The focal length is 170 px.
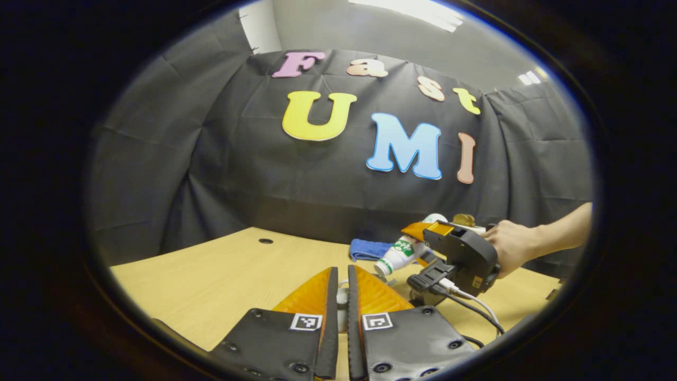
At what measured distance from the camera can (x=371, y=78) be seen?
75.2 centimetres

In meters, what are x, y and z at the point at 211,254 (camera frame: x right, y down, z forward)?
(-0.369, 0.192, 0.359)

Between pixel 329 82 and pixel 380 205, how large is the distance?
0.80 m

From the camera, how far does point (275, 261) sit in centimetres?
44.6

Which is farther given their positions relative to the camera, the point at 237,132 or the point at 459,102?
the point at 459,102

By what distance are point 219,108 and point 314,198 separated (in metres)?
0.83

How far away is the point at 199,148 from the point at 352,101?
0.86 m

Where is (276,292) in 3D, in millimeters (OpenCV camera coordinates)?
(-131, 231, 282)

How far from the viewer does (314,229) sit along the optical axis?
28.67 inches

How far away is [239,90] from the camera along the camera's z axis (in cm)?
68.8

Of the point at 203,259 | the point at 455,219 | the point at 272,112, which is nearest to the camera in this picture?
the point at 203,259

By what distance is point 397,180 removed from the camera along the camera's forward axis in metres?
0.72

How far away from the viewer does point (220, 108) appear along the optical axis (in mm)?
665

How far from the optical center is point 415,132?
72.6cm

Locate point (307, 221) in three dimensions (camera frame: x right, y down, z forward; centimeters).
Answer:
(-13.8, 13.1, 72.5)

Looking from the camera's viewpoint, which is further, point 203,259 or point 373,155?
point 373,155

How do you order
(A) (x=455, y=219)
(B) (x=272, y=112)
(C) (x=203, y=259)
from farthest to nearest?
(B) (x=272, y=112), (A) (x=455, y=219), (C) (x=203, y=259)

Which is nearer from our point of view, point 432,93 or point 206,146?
point 206,146

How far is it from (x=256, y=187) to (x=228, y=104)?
603mm

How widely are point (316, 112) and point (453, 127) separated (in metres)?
0.78

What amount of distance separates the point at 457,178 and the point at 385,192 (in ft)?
1.41

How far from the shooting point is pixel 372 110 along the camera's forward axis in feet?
2.42

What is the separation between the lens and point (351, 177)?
0.72 meters
